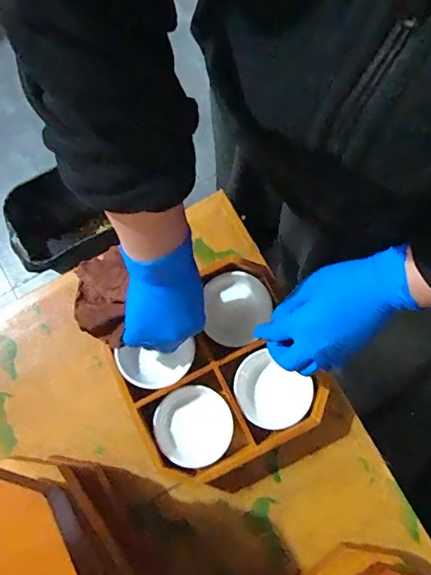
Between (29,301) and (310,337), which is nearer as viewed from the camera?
(310,337)

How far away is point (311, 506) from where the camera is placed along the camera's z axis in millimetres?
512

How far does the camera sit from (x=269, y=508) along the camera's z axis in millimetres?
514

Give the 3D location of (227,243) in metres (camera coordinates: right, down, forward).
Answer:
(0.015, -0.056, 0.576)

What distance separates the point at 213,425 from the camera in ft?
1.716

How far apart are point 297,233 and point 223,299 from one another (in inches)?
4.97

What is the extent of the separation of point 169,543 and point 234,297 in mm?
282

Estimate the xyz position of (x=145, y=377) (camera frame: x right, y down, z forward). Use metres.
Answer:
(-0.081, 0.103, 0.525)

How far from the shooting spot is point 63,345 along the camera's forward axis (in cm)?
56.1

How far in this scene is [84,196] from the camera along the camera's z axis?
31.6 cm

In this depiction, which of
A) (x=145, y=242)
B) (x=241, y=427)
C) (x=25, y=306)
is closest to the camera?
(x=145, y=242)

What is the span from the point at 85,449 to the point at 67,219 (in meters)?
0.790

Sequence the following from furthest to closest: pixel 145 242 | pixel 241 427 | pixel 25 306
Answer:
pixel 25 306
pixel 241 427
pixel 145 242

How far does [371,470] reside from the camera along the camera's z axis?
525 millimetres

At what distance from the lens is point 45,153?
1.443 meters

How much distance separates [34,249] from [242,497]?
87.2cm

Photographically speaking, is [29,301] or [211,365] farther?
[29,301]

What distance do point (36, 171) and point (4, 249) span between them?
0.280 meters

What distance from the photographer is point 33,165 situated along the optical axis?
56.56 inches

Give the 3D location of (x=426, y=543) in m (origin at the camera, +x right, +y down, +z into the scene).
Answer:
(0.231, 0.280, 0.499)

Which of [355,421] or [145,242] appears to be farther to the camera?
[355,421]

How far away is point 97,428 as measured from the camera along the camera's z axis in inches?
21.33

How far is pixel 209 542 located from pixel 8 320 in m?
0.358
